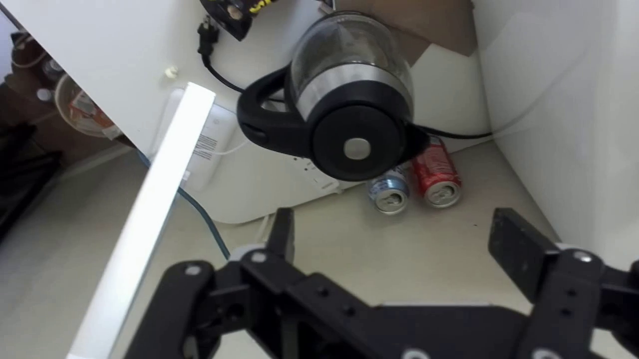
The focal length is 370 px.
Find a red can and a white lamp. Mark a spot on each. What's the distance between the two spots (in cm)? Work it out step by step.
Red can: at (435, 171), depth ~ 55.4 cm
White lamp: at (145, 214), depth ~ 38.4 cm
Offset across the image ~ 35.9 cm
Depth offset = 55.4 - 38.4 = 17.0 cm
Total distance = sqrt(offset across the image**2 + depth offset**2) = sqrt(35.9**2 + 17.0**2) = 39.7 cm
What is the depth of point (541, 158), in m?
0.419
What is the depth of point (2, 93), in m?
1.386
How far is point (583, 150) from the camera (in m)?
0.308
